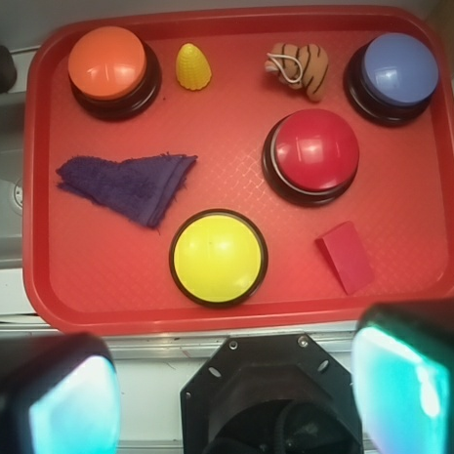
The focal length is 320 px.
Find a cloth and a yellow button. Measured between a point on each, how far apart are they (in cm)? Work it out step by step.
Cloth: at (127, 185), depth ≈ 31.4 cm
Yellow button: at (218, 257), depth ≈ 27.3 cm
Gap across the image ≈ 11.5 cm
Depth gap = 31.4 − 27.3 = 4.1 cm
Total distance = √(gap across the image² + depth gap²) = √(11.5² + 4.1²) = 12.2 cm
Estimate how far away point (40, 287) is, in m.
0.298
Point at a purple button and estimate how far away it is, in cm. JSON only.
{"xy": [396, 71], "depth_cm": 30.0}
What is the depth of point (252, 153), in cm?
32.4
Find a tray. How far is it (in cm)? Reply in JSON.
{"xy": [413, 265], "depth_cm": 31.8}
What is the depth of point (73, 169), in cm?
31.7
